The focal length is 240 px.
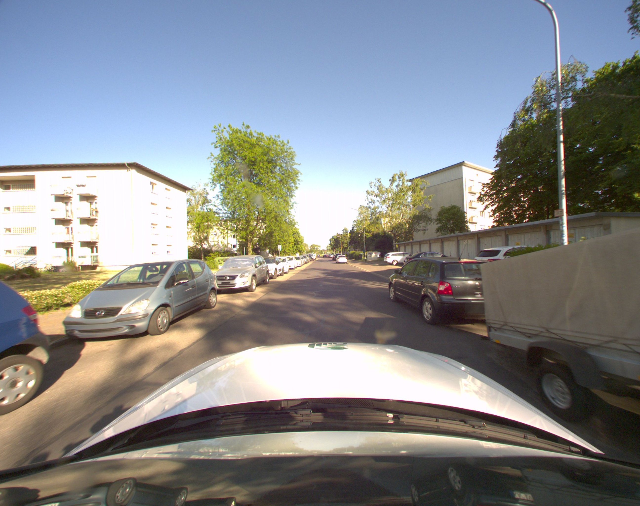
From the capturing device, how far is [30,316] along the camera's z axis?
281 centimetres

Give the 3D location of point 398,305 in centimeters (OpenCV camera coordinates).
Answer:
(219, 156, 707)

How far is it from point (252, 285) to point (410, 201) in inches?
1389

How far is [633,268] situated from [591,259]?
1.02 feet

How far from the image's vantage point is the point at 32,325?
2.78 meters

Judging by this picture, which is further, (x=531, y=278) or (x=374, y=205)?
(x=374, y=205)

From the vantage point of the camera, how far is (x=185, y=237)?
39.5 meters

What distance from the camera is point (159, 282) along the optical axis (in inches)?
211

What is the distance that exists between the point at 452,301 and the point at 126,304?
6504 mm

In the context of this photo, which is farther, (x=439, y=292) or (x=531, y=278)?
(x=439, y=292)

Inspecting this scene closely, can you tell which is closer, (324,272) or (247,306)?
(247,306)

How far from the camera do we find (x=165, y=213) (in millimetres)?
35143

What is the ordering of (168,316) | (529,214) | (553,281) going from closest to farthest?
1. (553,281)
2. (168,316)
3. (529,214)

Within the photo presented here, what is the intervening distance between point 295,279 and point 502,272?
12439 mm

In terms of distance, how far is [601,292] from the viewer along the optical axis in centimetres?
202

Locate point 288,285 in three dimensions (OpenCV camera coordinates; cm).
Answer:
(-179, 168, 1198)

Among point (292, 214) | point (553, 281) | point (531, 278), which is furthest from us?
point (292, 214)

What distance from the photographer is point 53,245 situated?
29049 mm

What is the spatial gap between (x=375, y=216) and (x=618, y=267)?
40.9 meters

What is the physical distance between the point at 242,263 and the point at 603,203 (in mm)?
40121

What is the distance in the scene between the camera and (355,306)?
269 inches

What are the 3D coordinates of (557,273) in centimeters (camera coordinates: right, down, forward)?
(235, 22, 242)

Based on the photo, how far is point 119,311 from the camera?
4.64 meters
